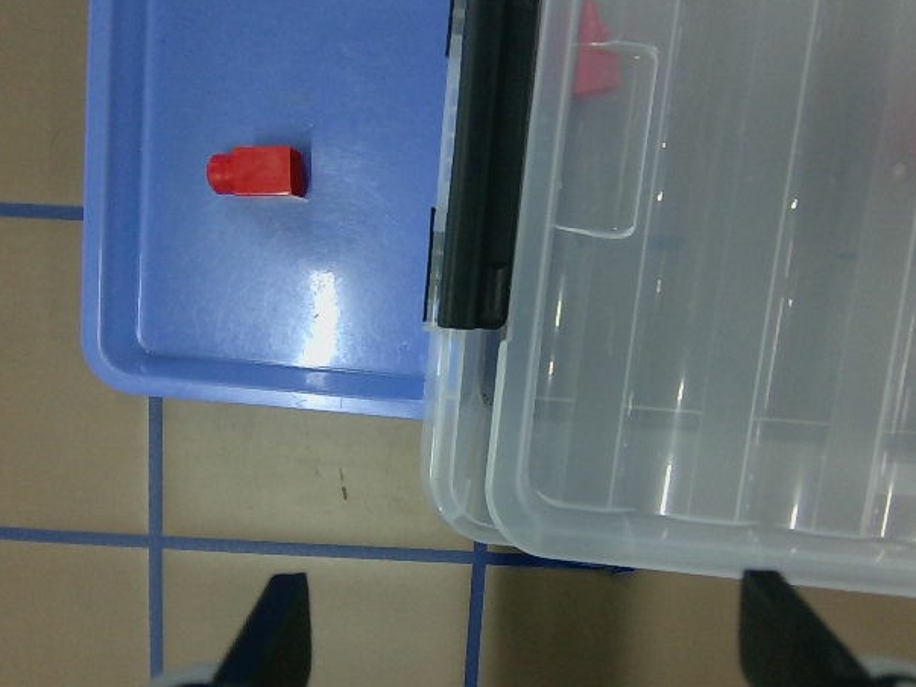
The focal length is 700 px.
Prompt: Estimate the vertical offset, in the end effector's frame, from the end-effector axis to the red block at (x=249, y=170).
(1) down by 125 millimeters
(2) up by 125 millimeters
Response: (2) up by 125 millimeters

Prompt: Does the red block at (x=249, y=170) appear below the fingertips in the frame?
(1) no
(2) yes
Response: (1) no

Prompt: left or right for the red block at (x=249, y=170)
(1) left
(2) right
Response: (1) left

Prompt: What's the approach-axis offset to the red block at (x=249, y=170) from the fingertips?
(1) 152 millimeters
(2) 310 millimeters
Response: (2) 310 millimeters

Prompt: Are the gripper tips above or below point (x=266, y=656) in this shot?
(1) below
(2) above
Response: (2) above

